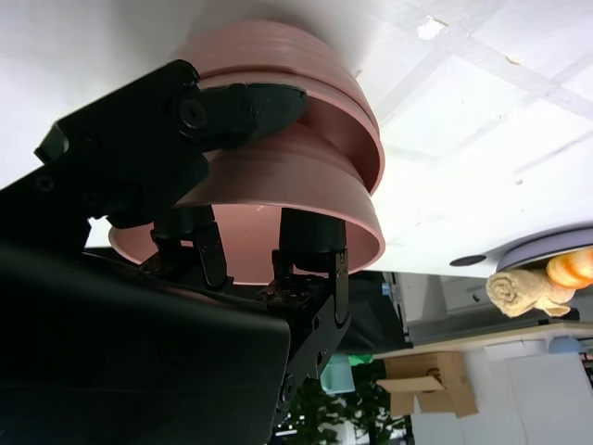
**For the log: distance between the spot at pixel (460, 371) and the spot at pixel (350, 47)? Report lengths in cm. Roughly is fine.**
Straight line: 204 cm.

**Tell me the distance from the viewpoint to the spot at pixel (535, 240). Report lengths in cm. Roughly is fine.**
Approximately 51 cm.

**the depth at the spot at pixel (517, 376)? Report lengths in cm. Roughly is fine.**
The camera is 172 cm from the spot at pixel (517, 376).

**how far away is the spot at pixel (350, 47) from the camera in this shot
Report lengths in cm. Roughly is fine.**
That's 20 cm.

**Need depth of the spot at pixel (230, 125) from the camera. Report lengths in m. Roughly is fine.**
It's roughly 0.09 m from the lens.

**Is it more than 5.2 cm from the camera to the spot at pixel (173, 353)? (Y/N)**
Y

